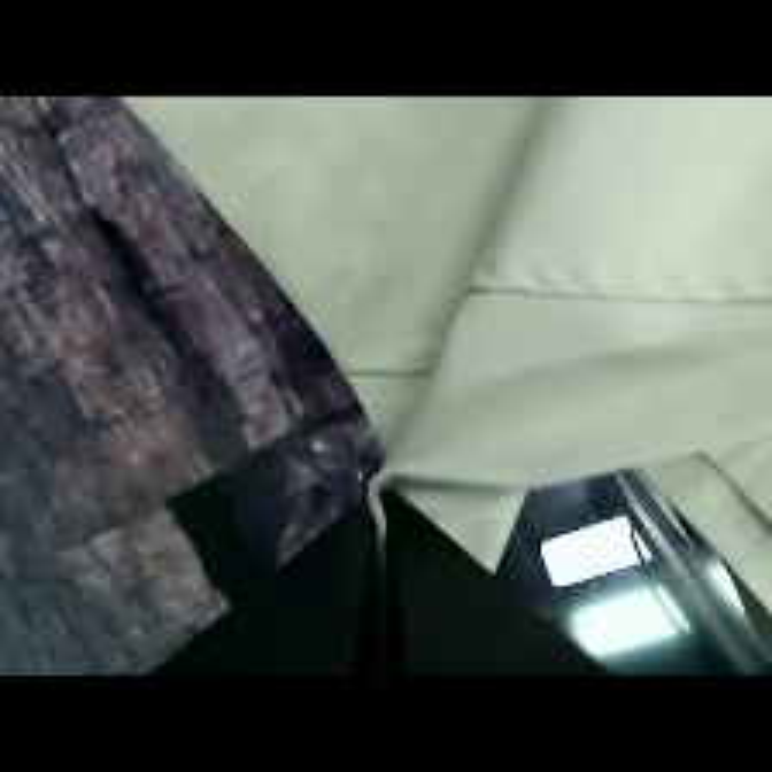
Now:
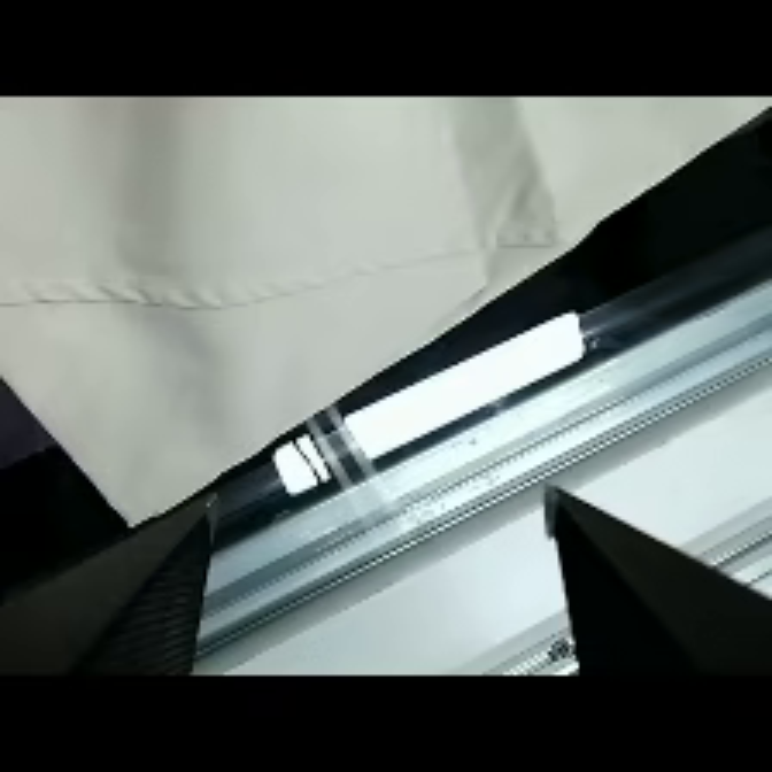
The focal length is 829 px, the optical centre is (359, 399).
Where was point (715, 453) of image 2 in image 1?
out of view
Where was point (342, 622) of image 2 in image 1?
out of view
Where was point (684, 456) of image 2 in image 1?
out of view
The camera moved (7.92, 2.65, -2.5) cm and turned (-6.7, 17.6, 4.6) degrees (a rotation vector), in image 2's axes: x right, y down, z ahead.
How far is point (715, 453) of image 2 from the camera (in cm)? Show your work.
Same point in image 1: out of view, so can't triangulate
Estimated depth ≈ 36.5 cm
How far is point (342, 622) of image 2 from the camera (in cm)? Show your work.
Same point in image 1: out of view, so can't triangulate
Estimated depth ≈ 33.7 cm
